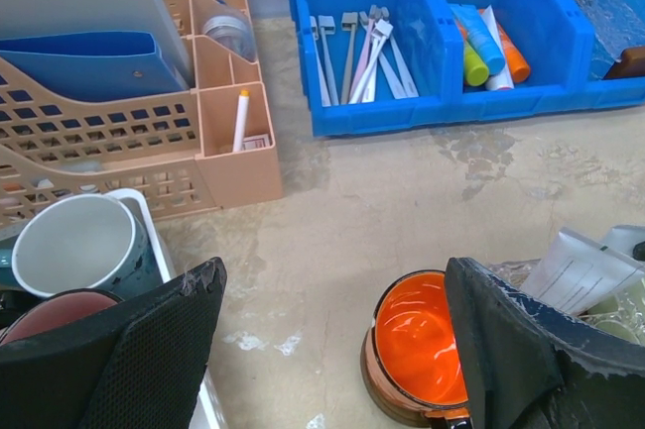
**Is 20 inches more than the distance from the fingertips to the orange mug? True or false?**
true

**quick check: the toothbrush at column 408, row 77 left or right of the tool tip**
right

**Going 8.4 inches along the direction the fingers point: short of the toothbrush at column 408, row 77 still? True or false?**
true

